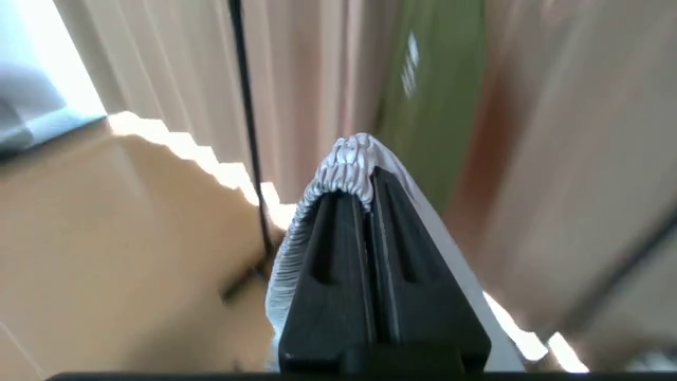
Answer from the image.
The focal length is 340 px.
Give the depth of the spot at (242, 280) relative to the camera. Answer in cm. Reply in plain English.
The estimated depth of the spot at (242, 280) from the camera is 103.8 cm.
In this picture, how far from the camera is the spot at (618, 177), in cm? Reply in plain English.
The spot at (618, 177) appears at a camera distance of 63.3 cm.
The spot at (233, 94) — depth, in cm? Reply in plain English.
The spot at (233, 94) sits 100.2 cm from the camera.
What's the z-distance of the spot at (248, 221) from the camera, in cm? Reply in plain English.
From the lens, the spot at (248, 221) is about 119.3 cm away.
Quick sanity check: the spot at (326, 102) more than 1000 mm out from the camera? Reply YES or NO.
NO.
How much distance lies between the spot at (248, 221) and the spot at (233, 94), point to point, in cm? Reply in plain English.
The segment joining the spot at (248, 221) and the spot at (233, 94) has a length of 43.0 cm.
